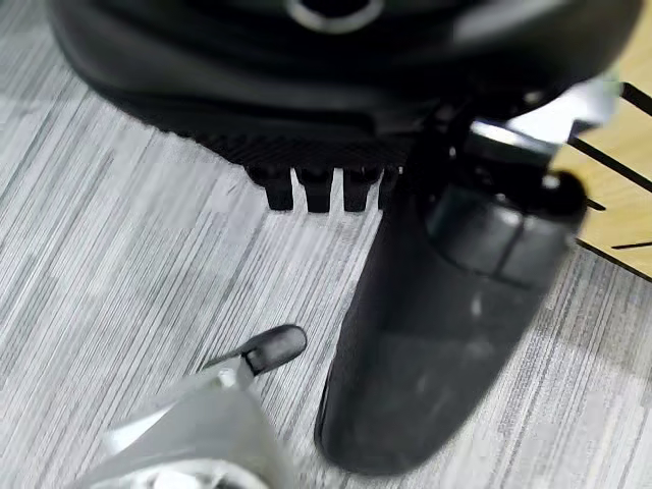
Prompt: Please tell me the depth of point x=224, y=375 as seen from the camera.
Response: 0.414 m

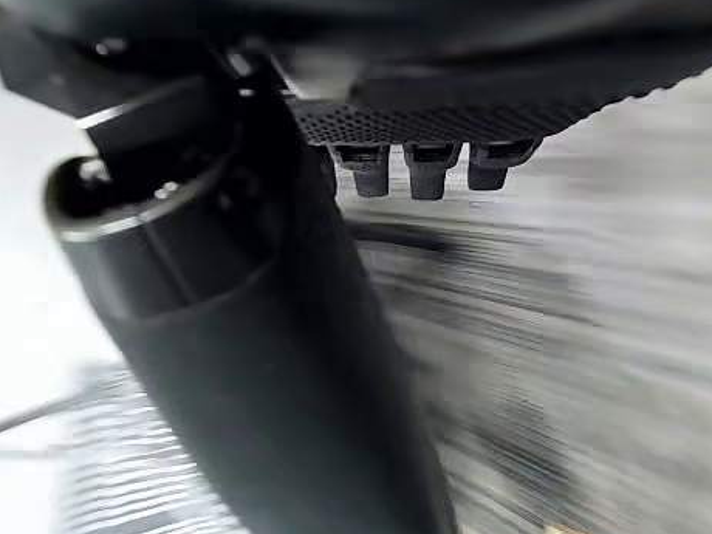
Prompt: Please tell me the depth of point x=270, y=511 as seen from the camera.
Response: 0.063 m

